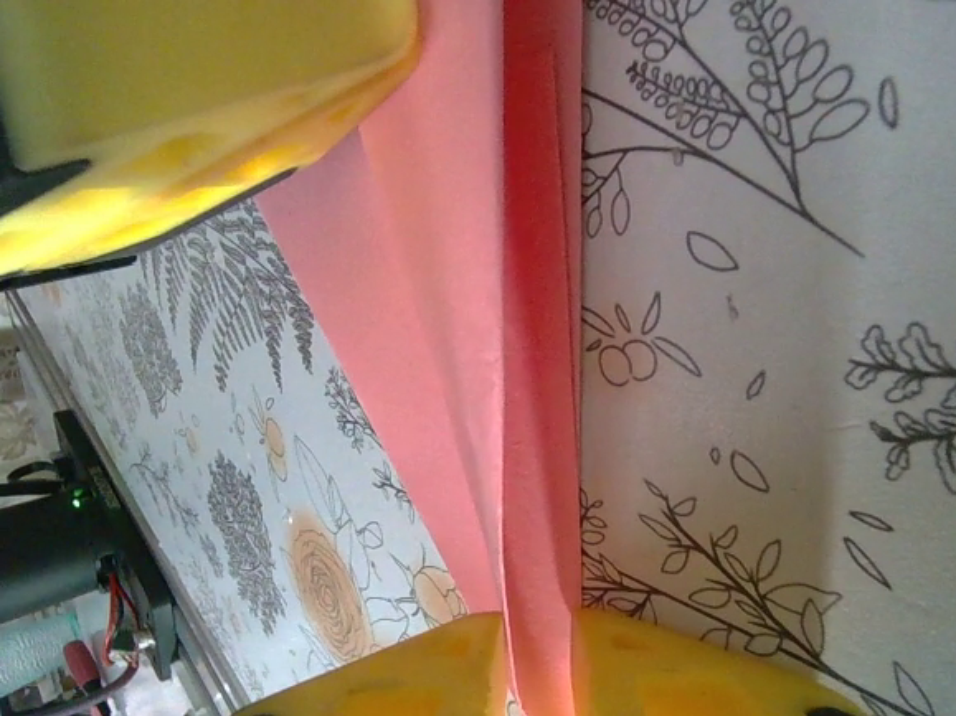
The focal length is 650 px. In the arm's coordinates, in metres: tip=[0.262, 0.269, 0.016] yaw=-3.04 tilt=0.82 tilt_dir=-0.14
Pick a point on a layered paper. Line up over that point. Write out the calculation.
Layered paper: at (537, 413)
Going straight down, the gripper lands at: (541, 640)
Gap right in the image: about -0.002 m
Gap up in the image: about 0.033 m
Image right, in the arm's axes = (cos(yaw), sin(yaw)) = (cos(-3.04), sin(-3.04)) = (-0.995, -0.101)
Image up, in the arm's axes = (-sin(yaw), cos(yaw)) = (0.101, -0.995)
Move = gap right * image right + gap up * image up = -0.002 * (-0.995, -0.101) + 0.033 * (0.101, -0.995) = (0.005, -0.033) m
New position = tip + move = (0.262, 0.269) + (0.005, -0.033) = (0.267, 0.236) m
Distance to move = sqrt(0.005^2 + (-0.033)^2) = 0.033 m
Lined up before moving (within 0.02 m)? 0.033 >= 0.02, so no
